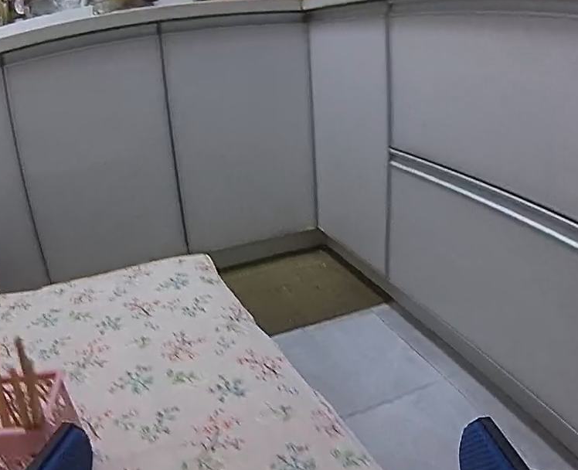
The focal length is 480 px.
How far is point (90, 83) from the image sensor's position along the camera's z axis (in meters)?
1.062

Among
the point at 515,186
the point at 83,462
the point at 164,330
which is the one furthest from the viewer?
the point at 515,186

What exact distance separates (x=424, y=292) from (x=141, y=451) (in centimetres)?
75.5

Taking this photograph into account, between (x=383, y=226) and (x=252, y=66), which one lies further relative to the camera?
(x=252, y=66)

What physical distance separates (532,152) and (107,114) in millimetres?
948

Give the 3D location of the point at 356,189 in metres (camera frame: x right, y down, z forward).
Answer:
(0.169, -0.117, 1.190)

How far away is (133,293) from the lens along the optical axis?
0.661 metres

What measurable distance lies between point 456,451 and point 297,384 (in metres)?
0.442

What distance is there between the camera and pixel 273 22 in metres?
1.193

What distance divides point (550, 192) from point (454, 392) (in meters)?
0.449

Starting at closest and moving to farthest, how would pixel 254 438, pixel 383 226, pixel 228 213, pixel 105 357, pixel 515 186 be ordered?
1. pixel 254 438
2. pixel 105 357
3. pixel 515 186
4. pixel 383 226
5. pixel 228 213

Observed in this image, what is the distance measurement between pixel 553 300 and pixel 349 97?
685 millimetres

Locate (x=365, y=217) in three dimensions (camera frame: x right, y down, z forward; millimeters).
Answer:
(189, -45, 1182)

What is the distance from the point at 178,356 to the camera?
0.525m

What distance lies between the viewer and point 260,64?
1222mm

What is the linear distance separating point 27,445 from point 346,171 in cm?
103.7

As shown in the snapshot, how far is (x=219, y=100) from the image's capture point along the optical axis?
1.211m

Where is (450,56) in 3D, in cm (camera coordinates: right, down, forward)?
(28.3, -32.4, 77.2)

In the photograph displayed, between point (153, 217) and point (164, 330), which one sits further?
point (153, 217)

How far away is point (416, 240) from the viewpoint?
99.2cm

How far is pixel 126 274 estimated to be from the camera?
71.8 cm

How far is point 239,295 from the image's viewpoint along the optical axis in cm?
127.0

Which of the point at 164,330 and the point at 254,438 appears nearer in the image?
the point at 254,438
